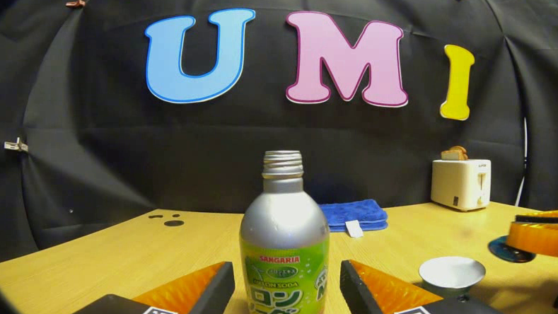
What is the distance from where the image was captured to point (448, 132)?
23.25 inches

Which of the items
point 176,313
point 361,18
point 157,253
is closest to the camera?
point 176,313

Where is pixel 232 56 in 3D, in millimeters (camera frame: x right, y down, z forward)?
(-120, -288, 515)

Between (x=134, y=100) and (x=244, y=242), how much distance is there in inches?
23.56

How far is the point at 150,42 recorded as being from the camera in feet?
1.66

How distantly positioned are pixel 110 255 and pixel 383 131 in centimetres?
73.9

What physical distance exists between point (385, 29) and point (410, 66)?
14.7 centimetres

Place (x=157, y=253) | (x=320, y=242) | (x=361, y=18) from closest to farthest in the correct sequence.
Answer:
(x=320, y=242) → (x=157, y=253) → (x=361, y=18)

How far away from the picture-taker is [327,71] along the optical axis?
1.746 ft

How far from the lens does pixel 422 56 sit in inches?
21.13

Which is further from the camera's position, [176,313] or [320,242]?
[320,242]

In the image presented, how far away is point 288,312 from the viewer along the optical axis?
0.441 ft

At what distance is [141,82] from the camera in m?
0.52

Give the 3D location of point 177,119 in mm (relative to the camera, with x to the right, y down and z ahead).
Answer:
(-271, -113, 552)

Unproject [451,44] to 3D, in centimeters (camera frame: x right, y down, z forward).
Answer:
(59.7, -45.6, 52.2)

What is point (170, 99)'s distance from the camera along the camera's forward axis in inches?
20.88

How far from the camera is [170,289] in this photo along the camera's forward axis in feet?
0.33

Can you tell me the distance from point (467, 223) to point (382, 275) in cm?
51.8

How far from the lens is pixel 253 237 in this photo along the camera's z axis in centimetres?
14.7

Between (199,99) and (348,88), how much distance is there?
0.38 m

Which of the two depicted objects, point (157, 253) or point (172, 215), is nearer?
point (157, 253)

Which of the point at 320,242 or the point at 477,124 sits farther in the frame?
the point at 477,124

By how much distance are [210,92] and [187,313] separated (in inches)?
21.23
